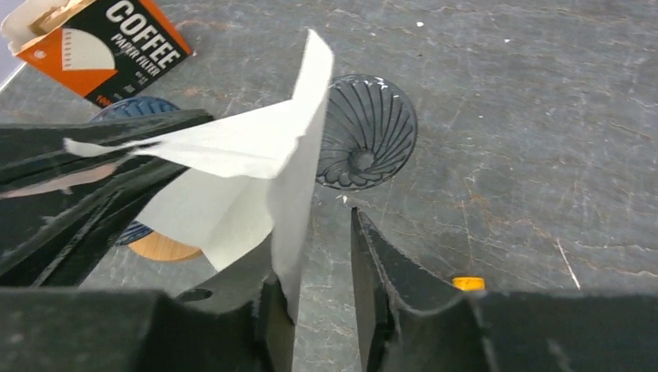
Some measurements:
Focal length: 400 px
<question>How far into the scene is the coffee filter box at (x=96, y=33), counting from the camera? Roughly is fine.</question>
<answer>16 inches</answer>
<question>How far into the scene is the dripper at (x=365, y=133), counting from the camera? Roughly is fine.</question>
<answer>16 inches</answer>
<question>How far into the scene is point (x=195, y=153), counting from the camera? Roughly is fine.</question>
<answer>5 inches</answer>
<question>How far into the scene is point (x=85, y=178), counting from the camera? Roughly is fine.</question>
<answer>4 inches</answer>
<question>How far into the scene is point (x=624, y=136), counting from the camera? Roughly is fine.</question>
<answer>15 inches</answer>
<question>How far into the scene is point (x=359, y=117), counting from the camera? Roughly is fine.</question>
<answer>15 inches</answer>
